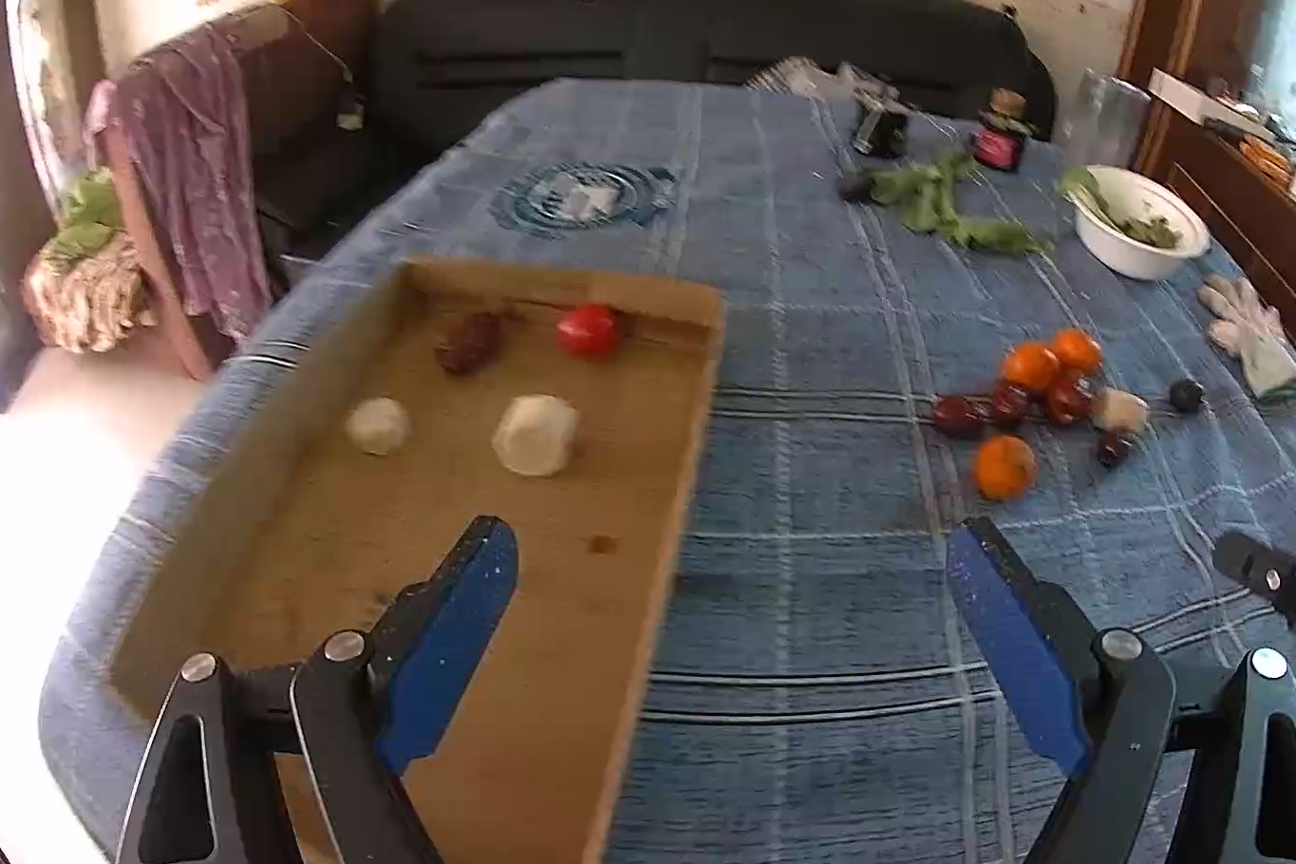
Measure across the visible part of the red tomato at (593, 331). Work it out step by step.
True span: about 3.5 cm
Edges: (556, 331), (620, 331)
Apparent span = 620 - 556 = 64 px
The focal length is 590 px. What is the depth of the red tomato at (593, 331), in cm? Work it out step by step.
Depth = focal length * true span / apparent span = 590 * 3.5 / 64 = 32.3 cm
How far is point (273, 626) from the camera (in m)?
0.168
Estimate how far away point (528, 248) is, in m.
0.398
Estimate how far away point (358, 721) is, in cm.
5.4
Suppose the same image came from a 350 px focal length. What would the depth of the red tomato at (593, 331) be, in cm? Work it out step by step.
Depth = focal length * true span / apparent span = 350 * 3.5 / 64 = 19.1 cm
